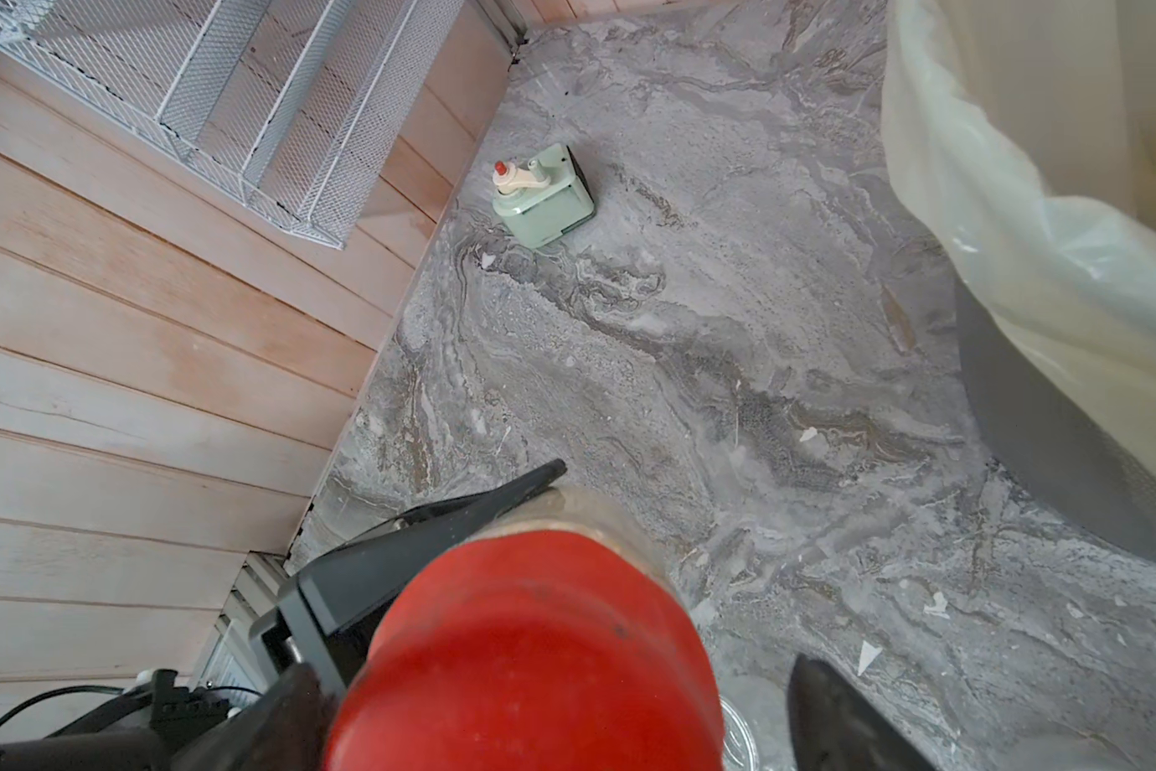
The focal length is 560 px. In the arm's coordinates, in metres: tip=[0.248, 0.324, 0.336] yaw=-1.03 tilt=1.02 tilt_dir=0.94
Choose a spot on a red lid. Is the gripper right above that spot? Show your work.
Red lid: pixel (522, 716)
Going straight down, the gripper lands at: (567, 695)
Offset right in the image ~ 0.009 m, after correcting for the viewing angle (in raw pixels, the point is left of the landing spot)
Offset up in the image ~ -0.001 m
Image right, in the arm's axes = (cos(yaw), sin(yaw)) = (cos(-1.03), sin(-1.03)) = (0.515, -0.857)
Image up, in the arm's axes = (-sin(yaw), cos(yaw)) = (0.857, 0.515)
Move = offset right * image right + offset up * image up = 0.009 * (0.515, -0.857) + (-0.001) * (0.857, 0.515) = (0.004, -0.008) m
Target = tip + move = (0.248, 0.324) + (0.004, -0.008) = (0.252, 0.316) m
Length of the move = sqrt(0.004**2 + (-0.008)**2) = 0.009 m
Lined up (within 0.02 m)? 0.009 < 0.02, so yes
